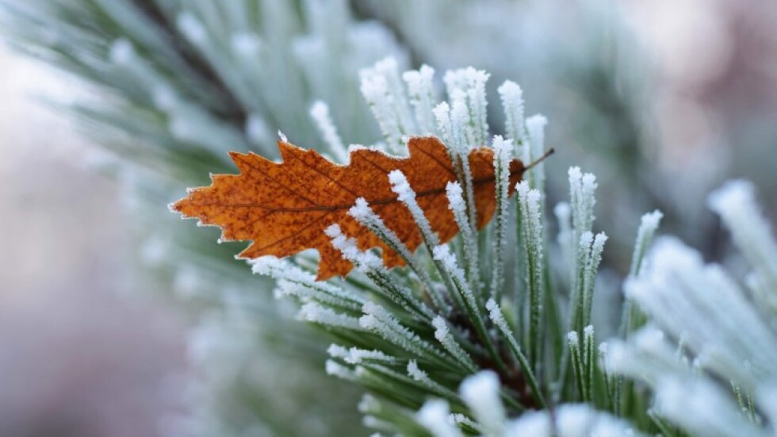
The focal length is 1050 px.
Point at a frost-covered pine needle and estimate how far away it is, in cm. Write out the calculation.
Pixel: (500, 211)
Edge pixels: (497, 300), (502, 138)
Size in the image = √((502 − 497)² + (300 − 138)²) = 162 px
Physical size ≈ 3.7 cm
Distance = focal length × physical size / size in the image = 1050 × 3.7 / 162 = 24.0 cm
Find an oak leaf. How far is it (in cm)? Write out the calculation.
Pixel: (331, 193)
Edge pixels: (176, 210), (518, 179)
Size in the image = √((518 − 176)² + (210 − 179)²) = 343 px
Physical size ≈ 7.9 cm
Distance = focal length × physical size / size in the image = 1050 × 7.9 / 343 = 24.2 cm
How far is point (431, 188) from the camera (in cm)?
25.2
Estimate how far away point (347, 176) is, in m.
0.24
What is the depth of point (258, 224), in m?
0.24
